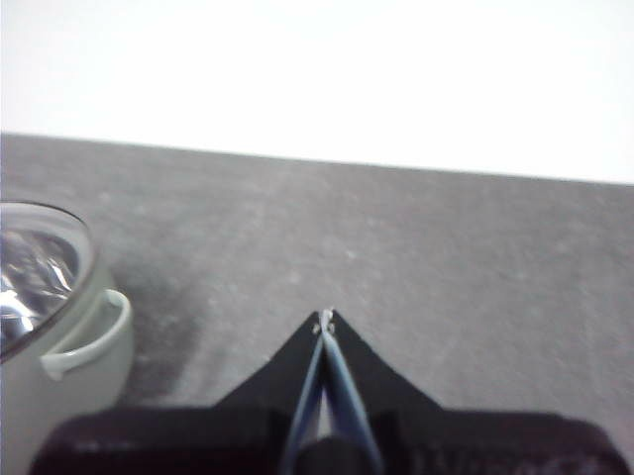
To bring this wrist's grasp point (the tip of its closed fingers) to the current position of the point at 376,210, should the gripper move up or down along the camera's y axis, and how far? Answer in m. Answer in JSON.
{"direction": "up", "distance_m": 0.065}

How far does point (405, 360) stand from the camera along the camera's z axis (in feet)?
1.45

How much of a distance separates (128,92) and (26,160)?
221 millimetres

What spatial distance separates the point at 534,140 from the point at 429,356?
0.47 meters

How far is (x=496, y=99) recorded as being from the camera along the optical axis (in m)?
0.71

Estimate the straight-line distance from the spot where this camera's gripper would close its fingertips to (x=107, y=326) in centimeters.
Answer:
26.8

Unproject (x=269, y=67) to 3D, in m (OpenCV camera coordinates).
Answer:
(-0.093, -0.285, 0.757)

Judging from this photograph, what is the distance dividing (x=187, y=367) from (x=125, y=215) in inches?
12.67

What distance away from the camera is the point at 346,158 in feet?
2.69

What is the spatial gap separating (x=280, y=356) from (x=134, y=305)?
18.07 inches

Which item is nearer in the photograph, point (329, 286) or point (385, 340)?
point (385, 340)

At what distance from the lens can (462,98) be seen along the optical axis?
2.376ft

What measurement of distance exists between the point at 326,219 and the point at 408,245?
0.13m

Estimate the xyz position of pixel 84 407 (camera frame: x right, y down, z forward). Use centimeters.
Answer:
(-17.8, 12.7, 33.3)

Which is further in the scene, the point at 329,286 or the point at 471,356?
the point at 329,286

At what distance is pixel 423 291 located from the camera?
20.62 inches

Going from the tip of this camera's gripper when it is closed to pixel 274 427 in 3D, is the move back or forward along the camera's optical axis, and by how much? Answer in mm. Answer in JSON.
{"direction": "back", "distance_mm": 74}

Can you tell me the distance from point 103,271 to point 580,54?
0.69 meters

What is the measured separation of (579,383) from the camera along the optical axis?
1.373ft

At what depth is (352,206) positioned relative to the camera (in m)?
0.68

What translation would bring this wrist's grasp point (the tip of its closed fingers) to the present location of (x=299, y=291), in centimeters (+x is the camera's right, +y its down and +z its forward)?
(-3.0, 3.9, 39.1)

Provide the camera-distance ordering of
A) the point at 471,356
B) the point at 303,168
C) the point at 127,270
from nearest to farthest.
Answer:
the point at 471,356
the point at 127,270
the point at 303,168

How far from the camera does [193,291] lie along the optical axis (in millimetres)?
525

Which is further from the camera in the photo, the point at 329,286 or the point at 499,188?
the point at 499,188

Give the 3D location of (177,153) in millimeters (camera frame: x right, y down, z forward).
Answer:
(-277, -155, 842)

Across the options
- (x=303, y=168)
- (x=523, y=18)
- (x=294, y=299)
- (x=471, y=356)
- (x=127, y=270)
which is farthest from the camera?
(x=303, y=168)

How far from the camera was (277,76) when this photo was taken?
0.76 metres
